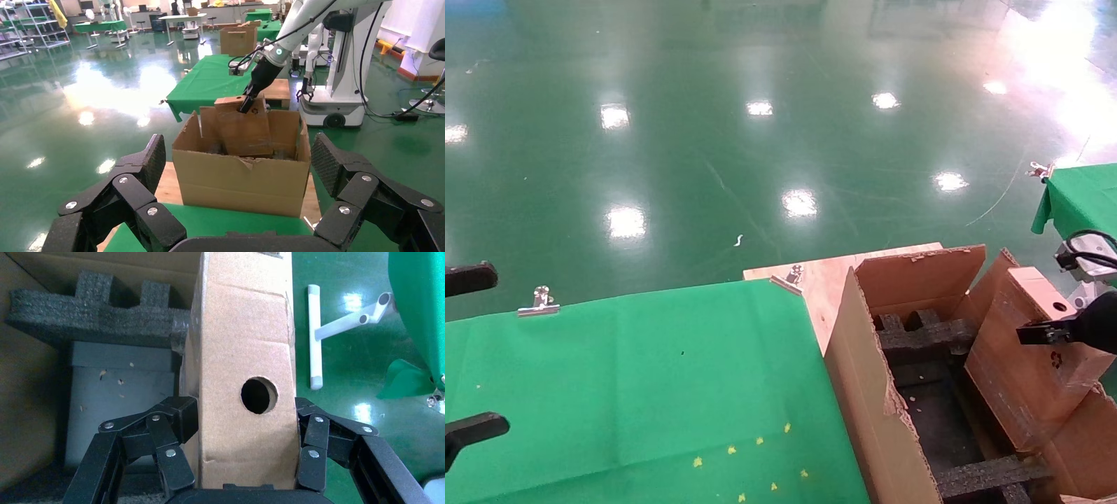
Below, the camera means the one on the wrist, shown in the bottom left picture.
Guess how far the box seen at 244,352 is from the lens.
11.8 cm.
Relative to the camera, is the surface at 321,459 nearer than the surface at 169,290? (Y/N)
Y.
How much farther from the camera is the surface at 403,419 than the surface at 215,298?
124.1 cm.
Let me check the distance from the box seen at 244,352 to the surface at 169,290.
26.5 cm.
Out of the surface at 4,354 and the surface at 74,363, which one is the farther away?
The surface at 74,363.
What's the z-distance of the surface at 30,484 from the camera?
30.8 cm.
